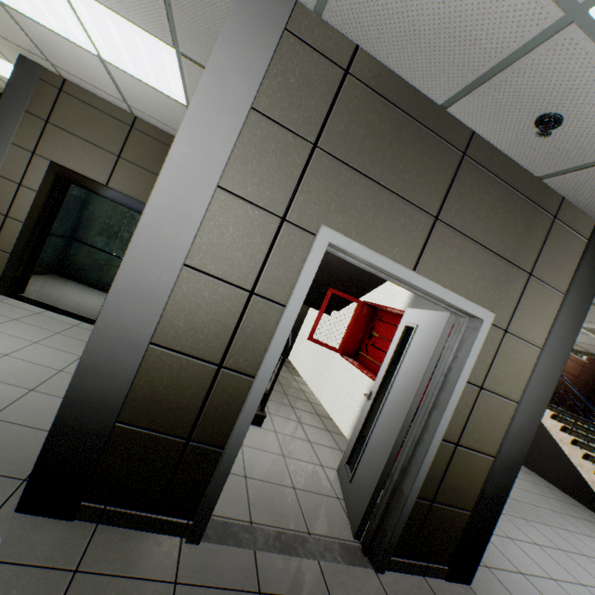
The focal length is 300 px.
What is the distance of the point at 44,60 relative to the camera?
159 inches

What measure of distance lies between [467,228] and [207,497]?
2.57 m

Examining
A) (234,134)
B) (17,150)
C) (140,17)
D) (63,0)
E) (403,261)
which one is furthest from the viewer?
(17,150)

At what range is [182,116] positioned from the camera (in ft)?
12.9

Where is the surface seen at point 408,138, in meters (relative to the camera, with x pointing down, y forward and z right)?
(-1.08, 2.01, 0.75)

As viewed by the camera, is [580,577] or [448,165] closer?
[448,165]

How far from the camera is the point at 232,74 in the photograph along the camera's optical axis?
1671 millimetres

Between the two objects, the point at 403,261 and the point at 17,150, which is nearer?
the point at 403,261

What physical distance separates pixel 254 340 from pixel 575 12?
220cm

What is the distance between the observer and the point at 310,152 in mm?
1855

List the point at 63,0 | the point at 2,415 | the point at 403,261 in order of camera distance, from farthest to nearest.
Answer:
1. the point at 63,0
2. the point at 2,415
3. the point at 403,261

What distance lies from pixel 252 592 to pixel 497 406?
222cm

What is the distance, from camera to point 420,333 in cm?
288

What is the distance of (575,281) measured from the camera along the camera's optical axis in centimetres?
250

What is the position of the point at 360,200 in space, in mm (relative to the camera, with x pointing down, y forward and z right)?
(-645, 1974, 416)

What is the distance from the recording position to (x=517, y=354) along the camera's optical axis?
8.09 feet

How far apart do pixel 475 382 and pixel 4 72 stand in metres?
8.57

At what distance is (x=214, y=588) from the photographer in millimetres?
1683

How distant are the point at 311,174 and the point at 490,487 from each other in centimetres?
290

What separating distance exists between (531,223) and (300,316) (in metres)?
6.45

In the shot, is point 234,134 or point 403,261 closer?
point 234,134

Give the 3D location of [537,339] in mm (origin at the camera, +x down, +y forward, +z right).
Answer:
(356, 2504, 2023)

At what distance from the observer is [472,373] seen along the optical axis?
2.37 metres
